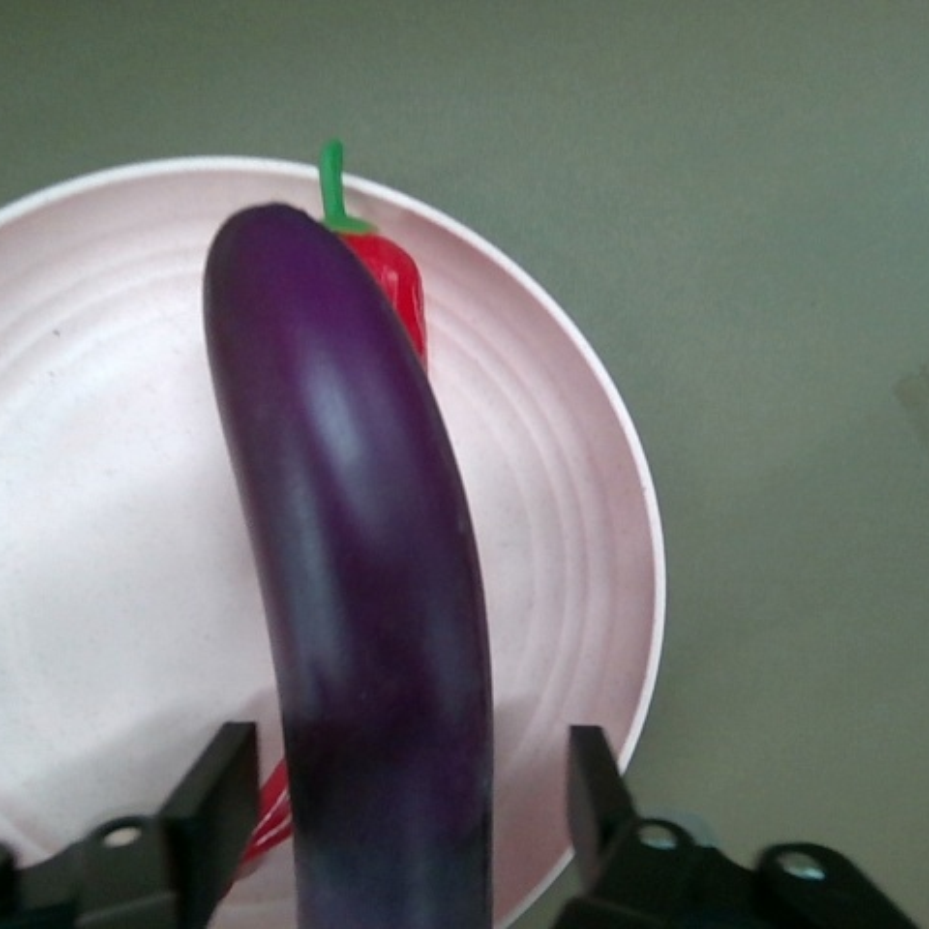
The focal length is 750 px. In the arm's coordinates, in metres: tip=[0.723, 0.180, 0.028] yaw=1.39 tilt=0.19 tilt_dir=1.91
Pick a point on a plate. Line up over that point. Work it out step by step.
Plate: pixel (53, 624)
Going straight down, the gripper lands at: (413, 756)
Error right in the picture: about -0.085 m
Error up in the picture: about 0.027 m
Picture right, in the arm's axes = (cos(yaw), sin(yaw)) = (cos(1.39), sin(1.39)) = (0.180, 0.984)
Picture up, in the arm's axes = (-sin(yaw), cos(yaw)) = (-0.984, 0.180)
Move = error right * picture right + error up * picture up = -0.085 * (0.180, 0.984) + 0.027 * (-0.984, 0.180) = (-0.042, -0.079) m
New position = tip + move = (0.723, 0.180) + (-0.042, -0.079) = (0.681, 0.101) m
Length of the move = sqrt((-0.042)^2 + (-0.079)^2) = 0.089 m
Lined up to begin with (within 0.02 m)? 0.089 >= 0.02, so no
